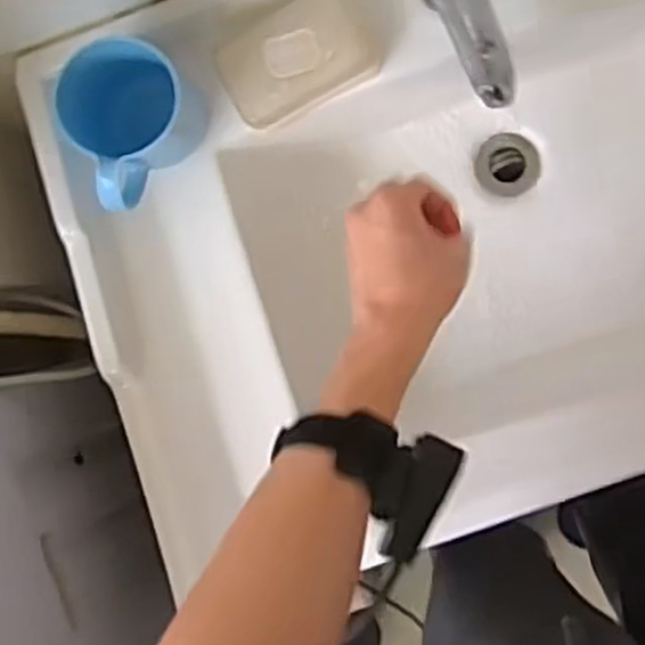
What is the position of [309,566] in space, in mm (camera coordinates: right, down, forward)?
(-4, 110, 422)

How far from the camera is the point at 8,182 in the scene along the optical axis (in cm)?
70.9

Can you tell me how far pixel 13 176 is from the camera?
2.329ft

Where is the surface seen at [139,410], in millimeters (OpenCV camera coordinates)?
(-137, 62, 679)

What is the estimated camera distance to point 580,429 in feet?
2.227

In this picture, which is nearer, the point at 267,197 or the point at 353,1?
the point at 353,1

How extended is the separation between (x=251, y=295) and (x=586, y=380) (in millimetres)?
286

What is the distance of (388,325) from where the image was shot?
20.09 inches

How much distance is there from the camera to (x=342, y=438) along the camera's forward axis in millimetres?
462

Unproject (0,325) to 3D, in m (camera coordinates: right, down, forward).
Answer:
(-0.260, -0.004, 0.723)

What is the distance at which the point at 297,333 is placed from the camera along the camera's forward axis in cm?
70.8

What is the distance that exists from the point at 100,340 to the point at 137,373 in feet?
0.123

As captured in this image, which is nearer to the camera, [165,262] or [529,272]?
[165,262]

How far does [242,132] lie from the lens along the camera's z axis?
688 millimetres

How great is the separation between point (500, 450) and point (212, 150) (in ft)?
1.104

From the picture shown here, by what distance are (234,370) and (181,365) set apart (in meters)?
0.041

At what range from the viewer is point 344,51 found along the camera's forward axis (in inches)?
24.13

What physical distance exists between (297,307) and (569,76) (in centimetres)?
30.6

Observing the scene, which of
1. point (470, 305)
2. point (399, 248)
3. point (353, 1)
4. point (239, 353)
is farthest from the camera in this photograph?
point (470, 305)

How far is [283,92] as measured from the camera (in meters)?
0.625

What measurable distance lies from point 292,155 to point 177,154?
98 mm

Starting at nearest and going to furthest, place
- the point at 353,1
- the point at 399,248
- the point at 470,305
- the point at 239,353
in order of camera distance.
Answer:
the point at 399,248 → the point at 353,1 → the point at 239,353 → the point at 470,305

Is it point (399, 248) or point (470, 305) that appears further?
point (470, 305)
